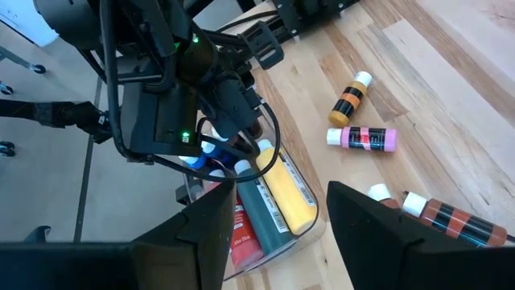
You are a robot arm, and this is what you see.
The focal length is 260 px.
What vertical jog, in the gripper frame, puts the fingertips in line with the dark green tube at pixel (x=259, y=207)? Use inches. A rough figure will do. 7 in down.
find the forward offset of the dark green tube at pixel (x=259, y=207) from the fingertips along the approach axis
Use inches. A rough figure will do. 9 in.
